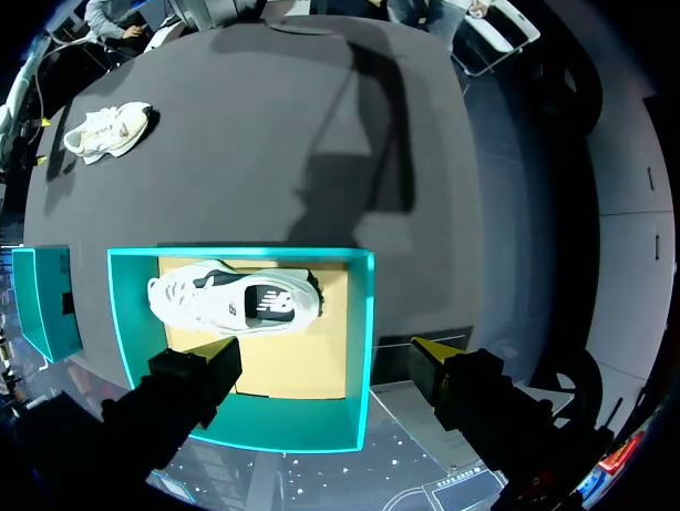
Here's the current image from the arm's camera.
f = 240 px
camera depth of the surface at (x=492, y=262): 1.225 m.
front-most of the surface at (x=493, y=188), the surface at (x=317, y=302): The surface at (x=317, y=302).
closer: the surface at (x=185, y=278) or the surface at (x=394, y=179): The surface at (x=185, y=278).
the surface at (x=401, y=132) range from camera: 0.396 m.
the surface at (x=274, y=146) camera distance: 0.371 m.
